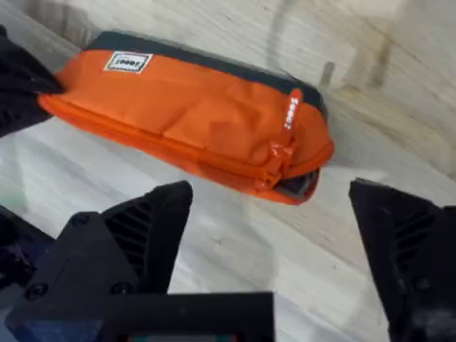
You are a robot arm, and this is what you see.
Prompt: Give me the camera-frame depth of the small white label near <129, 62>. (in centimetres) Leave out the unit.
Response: 27.4

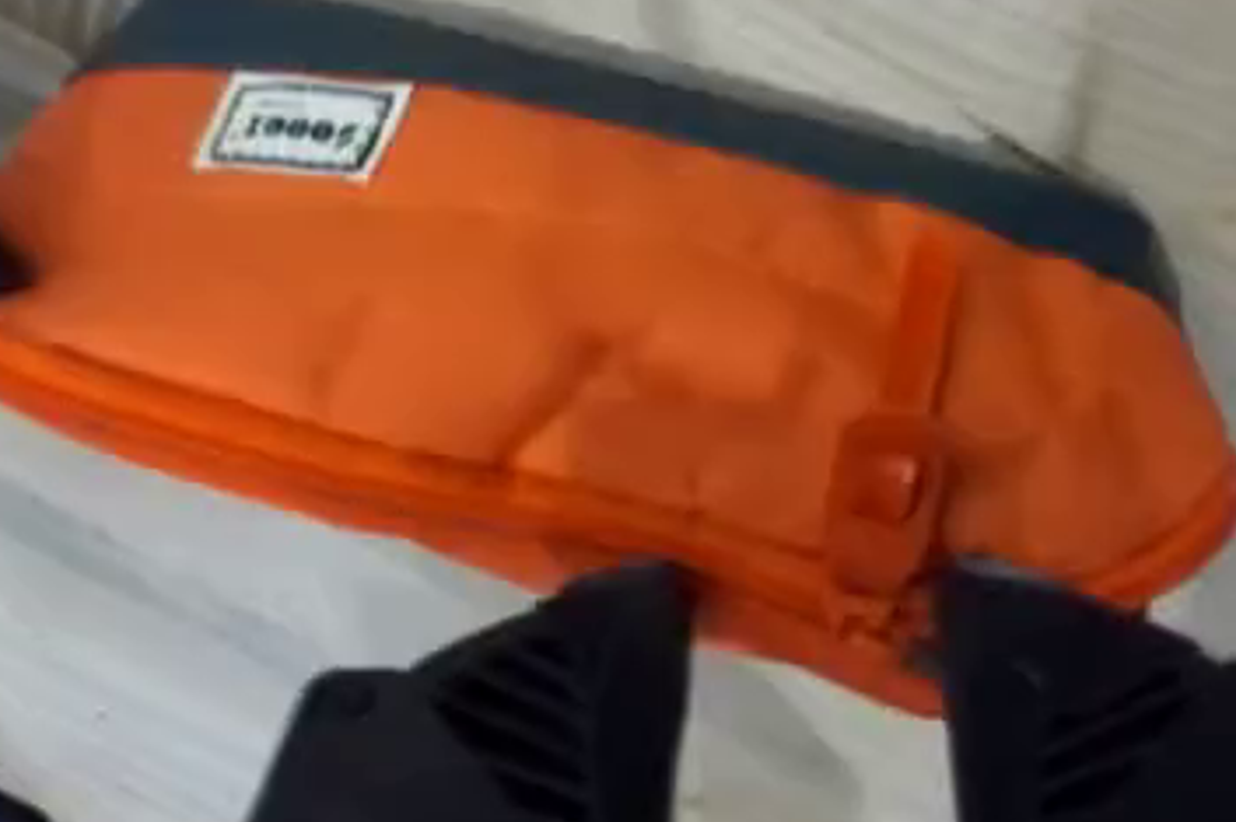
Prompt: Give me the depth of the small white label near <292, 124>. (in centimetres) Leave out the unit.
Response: 22.4

